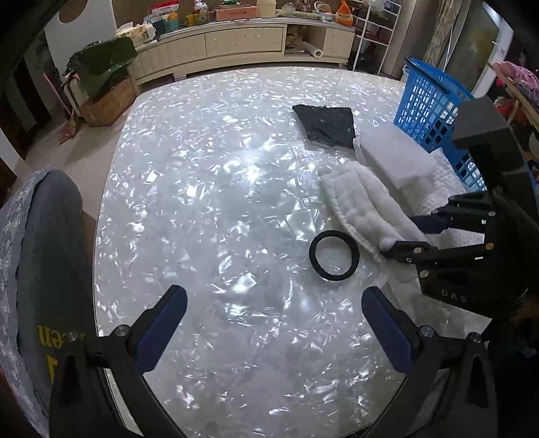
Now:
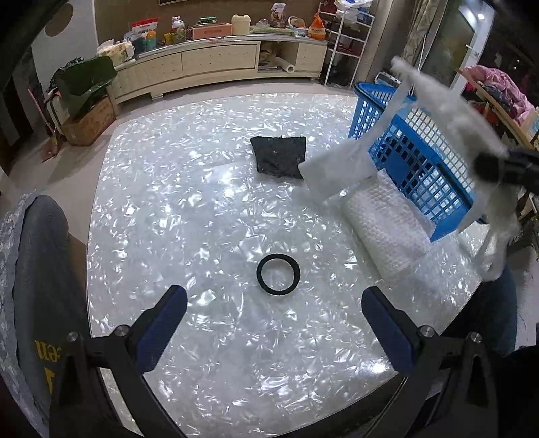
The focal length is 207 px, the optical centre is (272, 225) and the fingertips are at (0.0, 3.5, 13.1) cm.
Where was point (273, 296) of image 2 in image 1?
[327, 282]
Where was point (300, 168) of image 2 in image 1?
[358, 140]
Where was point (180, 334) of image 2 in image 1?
[208, 329]
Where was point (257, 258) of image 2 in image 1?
[308, 236]
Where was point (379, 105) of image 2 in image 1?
[435, 80]
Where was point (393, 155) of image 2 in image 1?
[448, 135]
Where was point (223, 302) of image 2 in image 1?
[265, 289]
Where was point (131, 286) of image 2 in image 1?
[147, 266]
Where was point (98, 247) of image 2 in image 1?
[110, 220]
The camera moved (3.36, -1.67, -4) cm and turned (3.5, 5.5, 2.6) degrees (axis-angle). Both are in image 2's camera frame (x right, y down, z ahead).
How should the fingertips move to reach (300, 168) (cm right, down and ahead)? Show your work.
Same point in image 1: (358, 140)
Lens distortion: too large to triangulate
Estimated depth ≈ 27.2 cm
Right of the camera ≈ 3.9 cm
Down from the camera ≈ -7.7 cm
Offset = (right, down, depth) − fingertips = (3.9, -7.7, 27.2) − (0.0, 3.5, 13.1) = (3.9, -11.2, 14.1) cm
Is that point where the fingertips would close? no
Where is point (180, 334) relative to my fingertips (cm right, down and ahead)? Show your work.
Same point in image 1: (208, 329)
Lens distortion: too large to triangulate
Estimated depth ≈ 18.0 cm
Right of the camera ≈ -9.6 cm
Down from the camera ≈ 11.5 cm
Offset = (right, down, depth) − fingertips = (-9.6, 11.5, 18.0) − (0.0, 3.5, 13.1) = (-9.6, 8.0, 4.9) cm
Is that point where the fingertips would close? no
